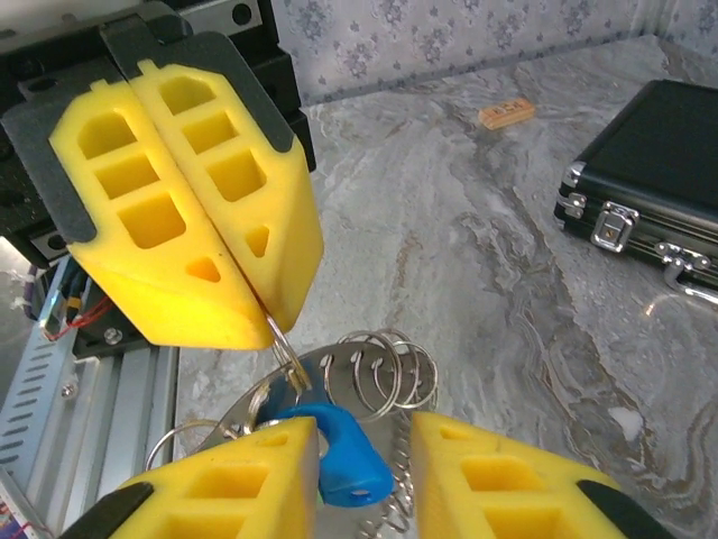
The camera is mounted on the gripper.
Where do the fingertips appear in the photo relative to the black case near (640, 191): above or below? below
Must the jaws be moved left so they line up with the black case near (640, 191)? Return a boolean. false
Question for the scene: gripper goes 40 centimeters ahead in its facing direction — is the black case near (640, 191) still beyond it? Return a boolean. false
